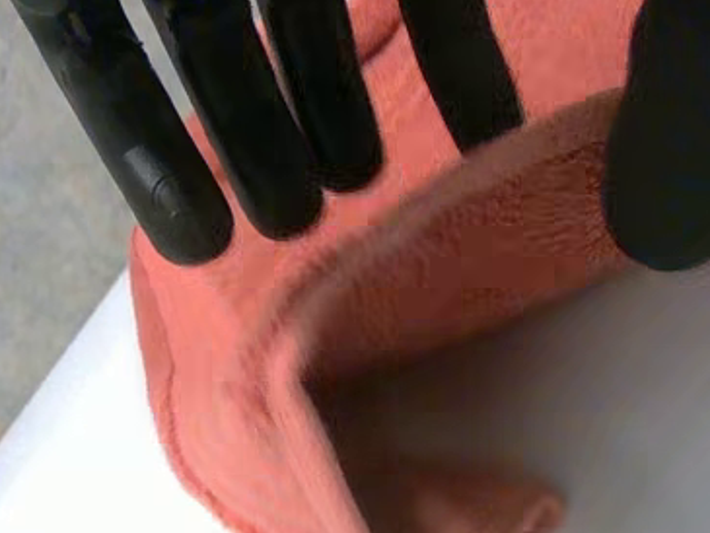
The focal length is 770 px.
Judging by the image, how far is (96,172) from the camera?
0.600 meters

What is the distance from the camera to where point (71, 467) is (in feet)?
1.412

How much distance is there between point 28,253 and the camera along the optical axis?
23.39 inches

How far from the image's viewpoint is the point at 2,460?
56.8cm

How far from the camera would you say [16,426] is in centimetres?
59.1

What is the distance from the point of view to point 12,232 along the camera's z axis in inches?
23.14

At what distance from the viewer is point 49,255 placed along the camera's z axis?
0.600 metres

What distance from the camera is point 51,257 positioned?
60.1cm
